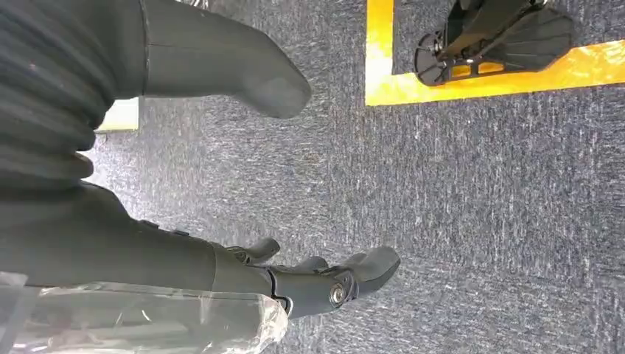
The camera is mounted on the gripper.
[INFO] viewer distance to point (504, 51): 0.480 meters
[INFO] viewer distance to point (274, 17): 0.762 meters
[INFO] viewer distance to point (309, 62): 0.712 meters
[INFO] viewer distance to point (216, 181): 0.919 meters
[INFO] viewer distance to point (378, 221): 0.641 meters
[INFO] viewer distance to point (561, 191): 0.471 meters
